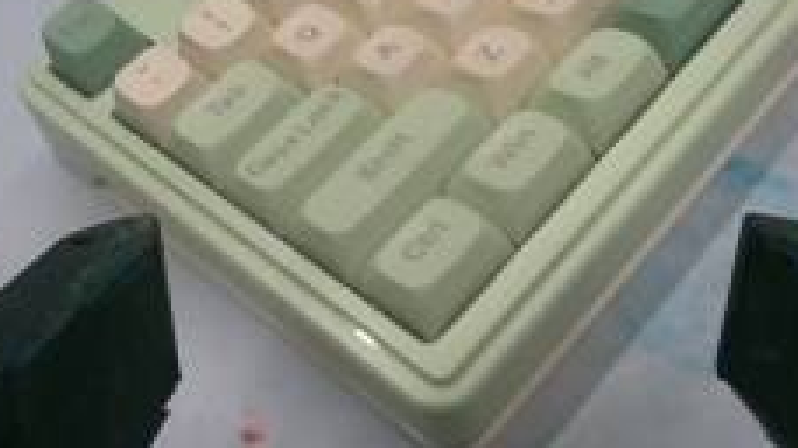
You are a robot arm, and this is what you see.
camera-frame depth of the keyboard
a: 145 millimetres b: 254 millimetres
a
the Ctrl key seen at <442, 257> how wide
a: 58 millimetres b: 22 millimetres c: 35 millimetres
b
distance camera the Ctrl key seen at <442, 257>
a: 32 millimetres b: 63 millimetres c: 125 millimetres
c
